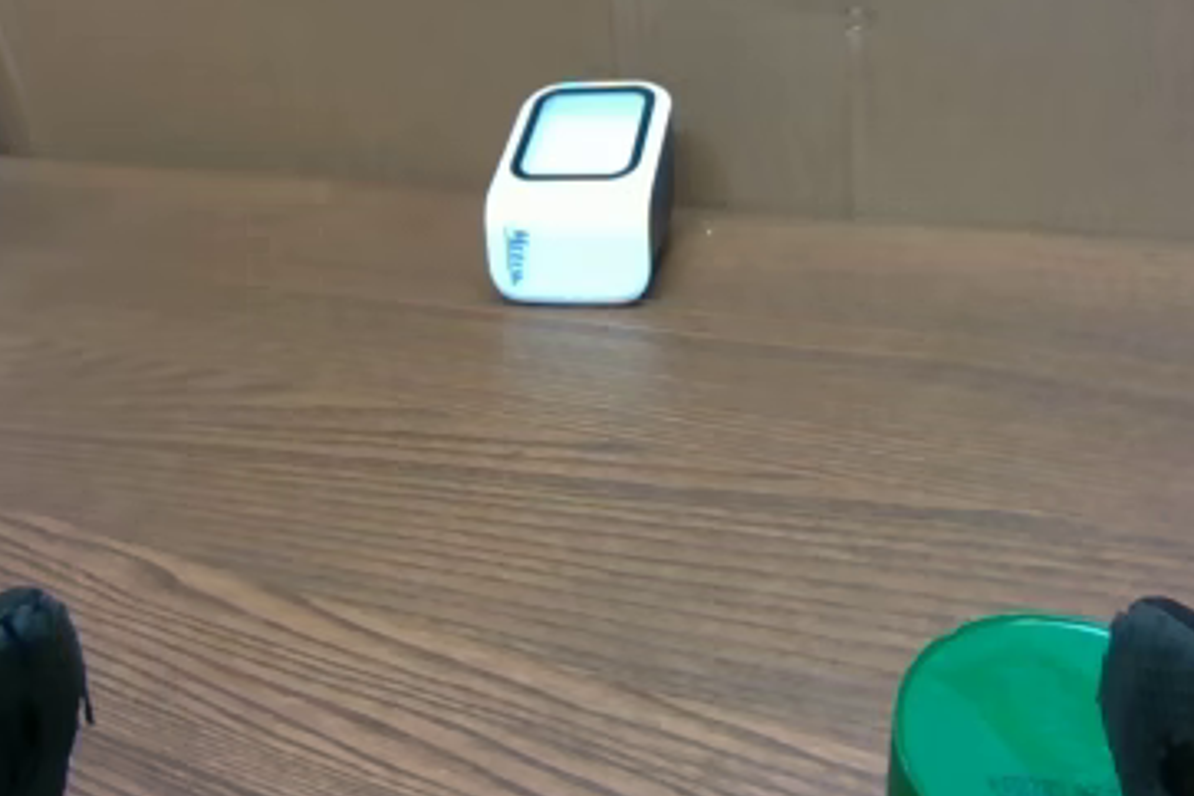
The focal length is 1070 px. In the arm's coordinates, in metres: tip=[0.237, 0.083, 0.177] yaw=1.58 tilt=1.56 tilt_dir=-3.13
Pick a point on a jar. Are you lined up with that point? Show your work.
Jar: at (1027, 731)
Going straight down, the gripper lands: below the picture
Offset right in the picture ~ 0.073 m
Offset up in the picture ~ 0.077 m
Picture right, in the arm's axes = (cos(yaw), sin(yaw)) = (cos(1.58), sin(1.58)) = (-0.009, 1.000)
Picture up, in the arm's axes = (-sin(yaw), cos(yaw)) = (-1.000, -0.009)
Move = offset right * picture right + offset up * picture up = 0.073 * (-0.009, 1.000) + 0.077 * (-1.000, -0.009) = (-0.078, 0.072) m
Target = tip + move = (0.237, 0.083) + (-0.078, 0.072) = (0.159, 0.155) m
Distance to move = sqrt((-0.078)**2 + 0.072**2) = 0.106 m
Lined up (within 0.02 m)? 0.106 >= 0.02, so no
